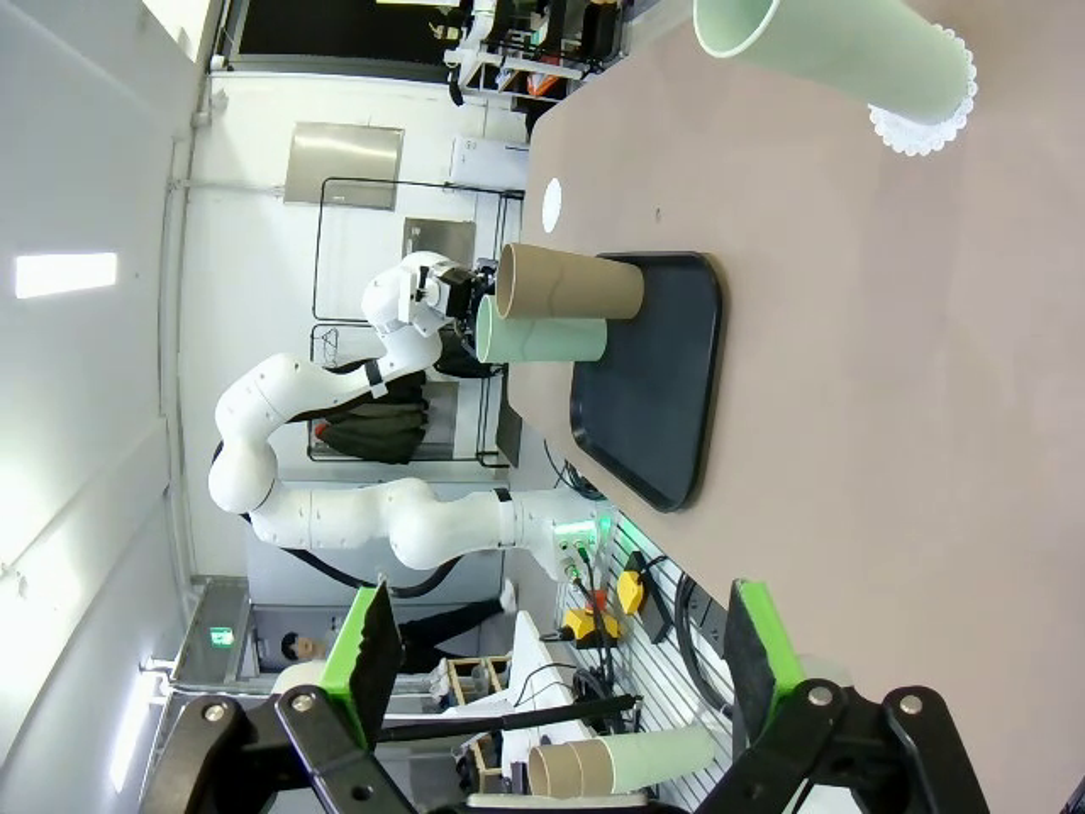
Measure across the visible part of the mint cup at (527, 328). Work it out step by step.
Real size ~ 16.5 cm
Opposite edges: (477, 328), (606, 328)
Apparent size = 606 - 477 = 129 px
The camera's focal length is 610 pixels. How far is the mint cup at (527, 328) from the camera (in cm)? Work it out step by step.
Distance from the camera = focal length * real size / apparent size = 610 * 16.5 / 129 = 78.0 cm
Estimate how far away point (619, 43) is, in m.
2.715
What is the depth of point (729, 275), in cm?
53.3
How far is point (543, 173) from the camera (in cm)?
107.5
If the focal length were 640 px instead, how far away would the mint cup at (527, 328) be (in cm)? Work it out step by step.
Distance from the camera = focal length * real size / apparent size = 640 * 16.5 / 129 = 81.9 cm
